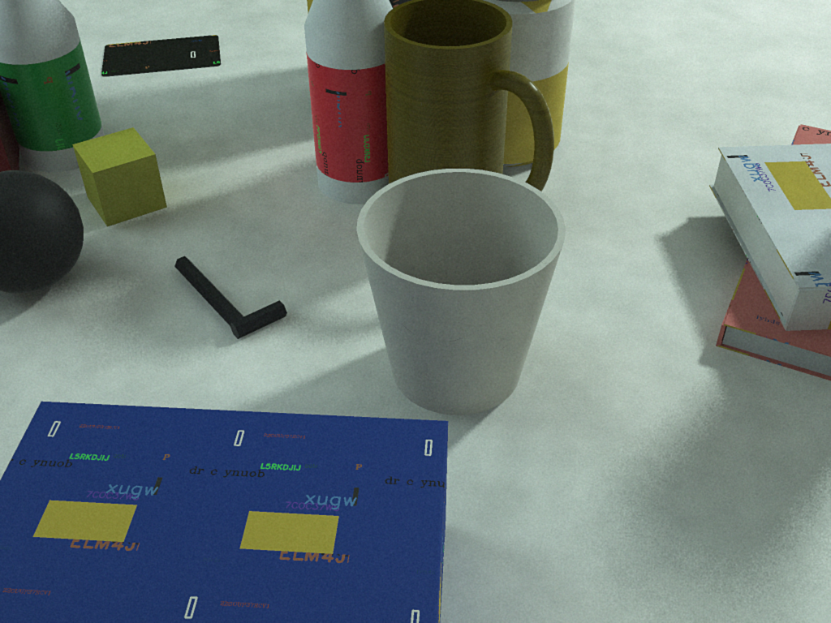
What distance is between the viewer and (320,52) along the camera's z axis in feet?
1.605

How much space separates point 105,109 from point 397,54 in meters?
0.270

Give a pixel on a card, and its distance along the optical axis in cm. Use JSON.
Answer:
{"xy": [161, 55], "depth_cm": 69.5}

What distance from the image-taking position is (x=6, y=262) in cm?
44.6

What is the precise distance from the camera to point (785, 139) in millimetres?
599

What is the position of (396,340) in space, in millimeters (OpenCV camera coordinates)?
(-8, 12, 395)

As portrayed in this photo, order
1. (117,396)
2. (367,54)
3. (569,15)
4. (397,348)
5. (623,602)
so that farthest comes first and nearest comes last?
1. (569,15)
2. (367,54)
3. (117,396)
4. (397,348)
5. (623,602)

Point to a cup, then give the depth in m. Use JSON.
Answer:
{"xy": [459, 244], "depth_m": 0.435}

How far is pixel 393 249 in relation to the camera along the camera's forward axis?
1.377ft

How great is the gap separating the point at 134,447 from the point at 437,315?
4.89 inches

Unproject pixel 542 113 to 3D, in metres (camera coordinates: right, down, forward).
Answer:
(0.062, -0.097, 0.453)

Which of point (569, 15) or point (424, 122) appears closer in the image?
point (424, 122)

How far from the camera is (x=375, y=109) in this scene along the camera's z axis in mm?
508

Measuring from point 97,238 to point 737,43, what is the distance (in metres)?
0.492

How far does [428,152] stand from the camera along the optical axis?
1.581 feet

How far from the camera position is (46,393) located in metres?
0.429

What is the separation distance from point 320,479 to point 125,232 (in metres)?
0.271

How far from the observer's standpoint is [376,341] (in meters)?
0.454

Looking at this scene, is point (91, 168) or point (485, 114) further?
point (91, 168)
